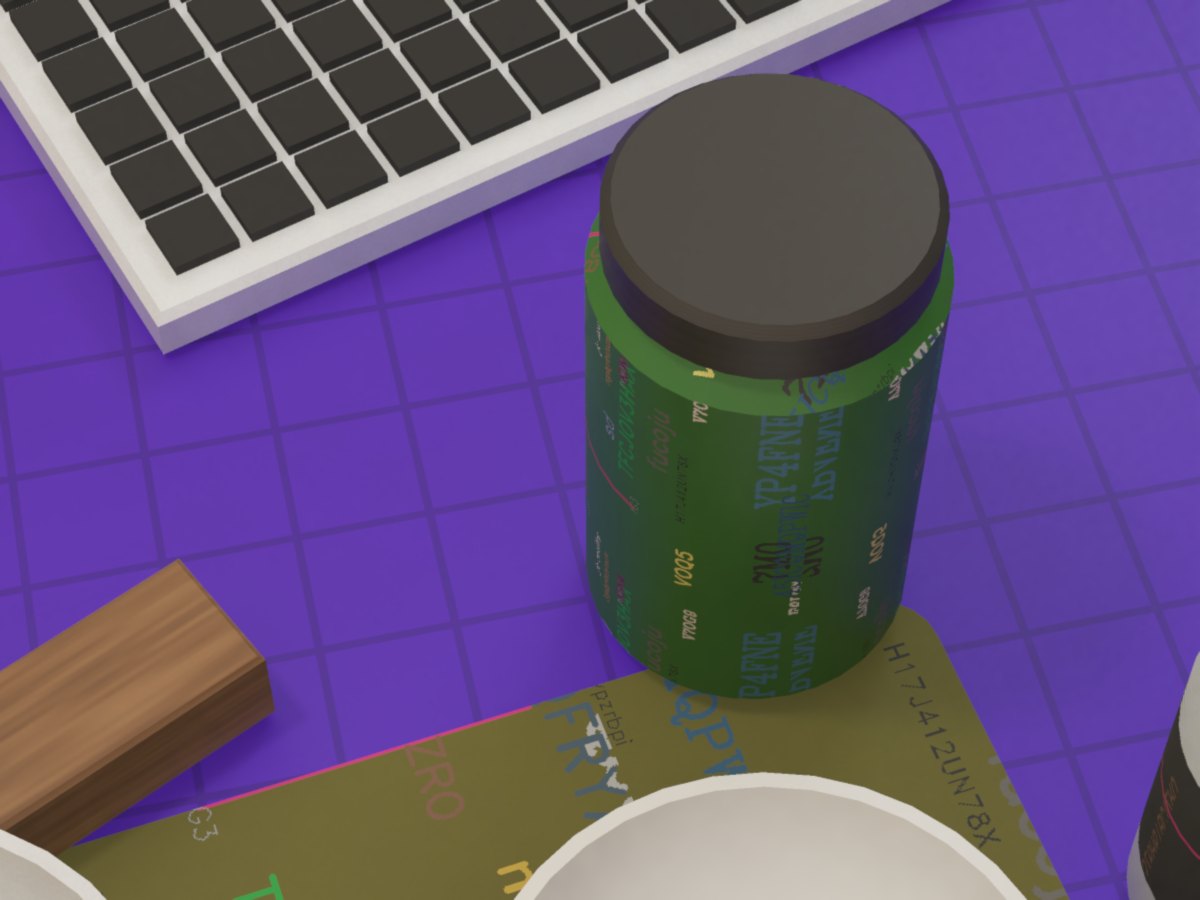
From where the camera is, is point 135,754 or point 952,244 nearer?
point 135,754

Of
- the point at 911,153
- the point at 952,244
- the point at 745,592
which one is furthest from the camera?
the point at 952,244

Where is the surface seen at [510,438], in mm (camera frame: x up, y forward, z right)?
(3, 615, -20)

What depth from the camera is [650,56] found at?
659 mm

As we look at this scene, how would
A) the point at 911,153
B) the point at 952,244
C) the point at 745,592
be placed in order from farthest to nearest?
the point at 952,244, the point at 745,592, the point at 911,153

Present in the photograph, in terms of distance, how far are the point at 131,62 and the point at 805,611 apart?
0.749 ft

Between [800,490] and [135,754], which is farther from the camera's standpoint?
[135,754]

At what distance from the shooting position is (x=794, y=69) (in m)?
0.676

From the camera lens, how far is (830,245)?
0.485m

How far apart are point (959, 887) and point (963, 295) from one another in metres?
0.171

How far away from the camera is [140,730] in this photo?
0.546m

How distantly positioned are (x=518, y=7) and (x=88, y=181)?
112mm

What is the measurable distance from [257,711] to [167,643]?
25mm

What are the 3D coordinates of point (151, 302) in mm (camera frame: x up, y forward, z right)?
(33, 620, -100)

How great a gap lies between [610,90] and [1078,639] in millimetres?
175

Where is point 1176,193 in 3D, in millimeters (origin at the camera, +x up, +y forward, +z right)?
(61, 657, 137)

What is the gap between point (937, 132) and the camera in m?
0.668

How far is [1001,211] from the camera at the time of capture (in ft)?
2.144

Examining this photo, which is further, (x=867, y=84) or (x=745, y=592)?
(x=867, y=84)

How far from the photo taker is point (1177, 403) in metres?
0.621

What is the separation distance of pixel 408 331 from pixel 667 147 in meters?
0.148

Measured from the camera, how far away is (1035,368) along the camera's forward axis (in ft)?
2.056

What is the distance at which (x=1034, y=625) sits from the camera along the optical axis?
58.7 cm
